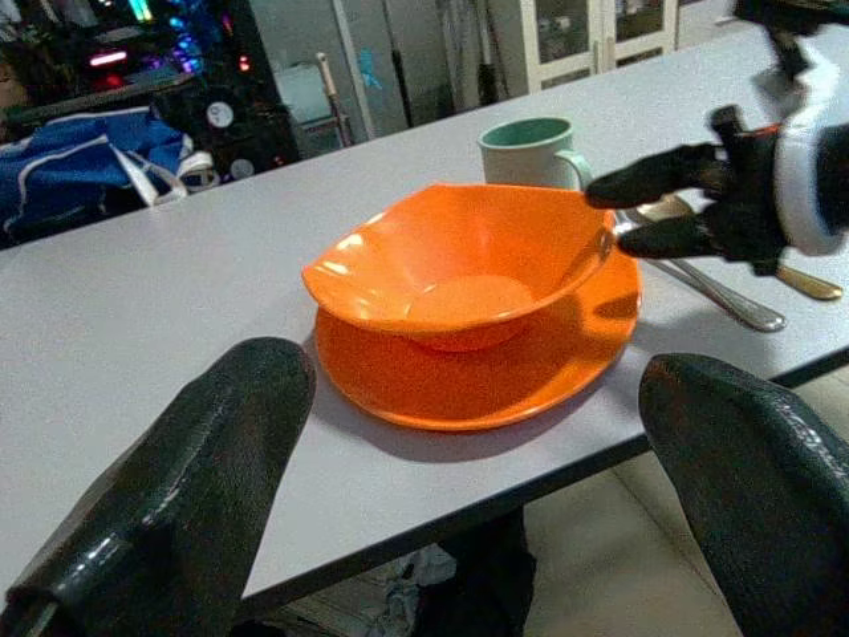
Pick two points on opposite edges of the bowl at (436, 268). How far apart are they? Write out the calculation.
True span ~ 17.8 cm
Endpoints: (304, 268), (597, 268)
Span in pixels = 597 - 304 = 293 px
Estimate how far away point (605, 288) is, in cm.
34.6
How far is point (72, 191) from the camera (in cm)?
80.4
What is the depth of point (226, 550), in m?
0.071
